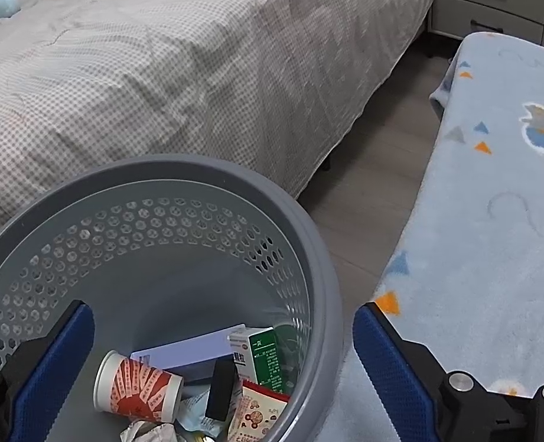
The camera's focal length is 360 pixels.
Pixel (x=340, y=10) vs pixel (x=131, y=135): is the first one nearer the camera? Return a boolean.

False

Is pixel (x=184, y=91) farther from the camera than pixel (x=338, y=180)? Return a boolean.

False

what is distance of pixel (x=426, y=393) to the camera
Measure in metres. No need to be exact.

Looks like 0.07 meters.

